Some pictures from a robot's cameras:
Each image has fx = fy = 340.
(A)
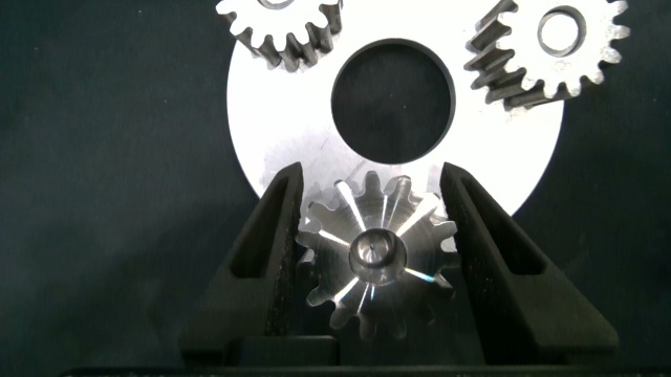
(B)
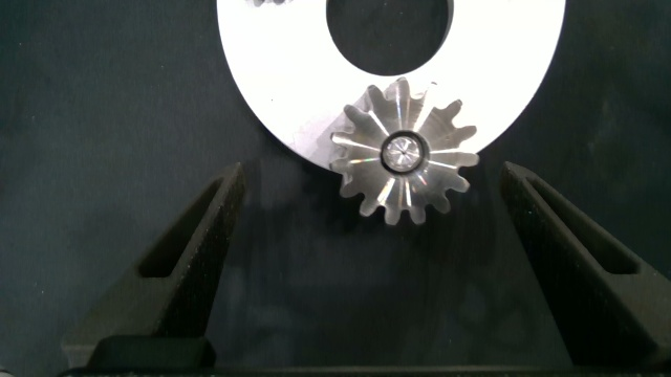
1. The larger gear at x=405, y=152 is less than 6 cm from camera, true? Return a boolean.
false
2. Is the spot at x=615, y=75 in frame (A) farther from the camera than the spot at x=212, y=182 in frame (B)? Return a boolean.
true
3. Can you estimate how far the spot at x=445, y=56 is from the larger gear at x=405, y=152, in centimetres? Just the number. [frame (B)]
5.1
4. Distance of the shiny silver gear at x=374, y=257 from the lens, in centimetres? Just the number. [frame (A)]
9.7
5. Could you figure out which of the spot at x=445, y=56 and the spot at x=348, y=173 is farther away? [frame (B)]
spot at x=445, y=56
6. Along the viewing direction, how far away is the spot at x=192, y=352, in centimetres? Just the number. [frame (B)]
6.0
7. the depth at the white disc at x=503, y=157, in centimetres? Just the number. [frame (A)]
13.7
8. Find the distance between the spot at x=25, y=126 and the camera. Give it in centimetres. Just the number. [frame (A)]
15.0
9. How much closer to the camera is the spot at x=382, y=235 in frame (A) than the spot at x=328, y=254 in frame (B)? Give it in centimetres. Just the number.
6.4
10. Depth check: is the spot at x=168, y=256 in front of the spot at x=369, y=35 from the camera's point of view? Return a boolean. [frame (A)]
false
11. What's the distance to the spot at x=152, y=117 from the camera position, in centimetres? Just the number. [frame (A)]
14.8
